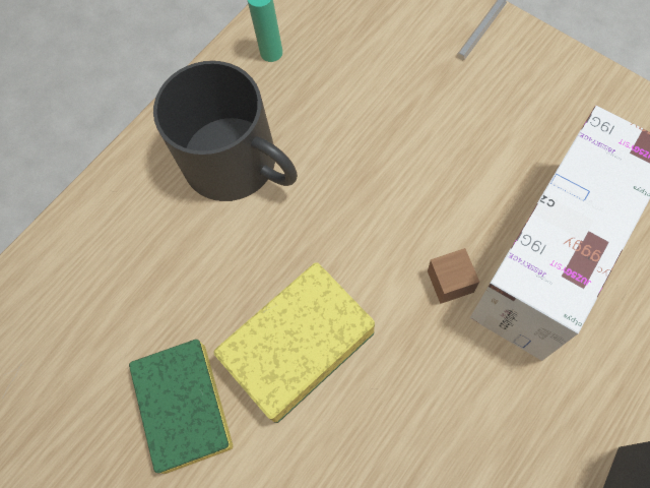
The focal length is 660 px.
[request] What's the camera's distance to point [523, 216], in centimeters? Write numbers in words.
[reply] fifty-seven centimetres
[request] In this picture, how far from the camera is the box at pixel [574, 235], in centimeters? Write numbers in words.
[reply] forty-six centimetres
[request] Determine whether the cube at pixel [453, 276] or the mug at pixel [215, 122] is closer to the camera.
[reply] the cube
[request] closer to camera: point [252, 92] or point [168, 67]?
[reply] point [252, 92]
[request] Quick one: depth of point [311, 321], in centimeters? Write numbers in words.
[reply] fifty-one centimetres
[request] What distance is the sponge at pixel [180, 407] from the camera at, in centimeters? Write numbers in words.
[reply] fifty-one centimetres
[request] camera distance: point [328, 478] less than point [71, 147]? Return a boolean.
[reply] true
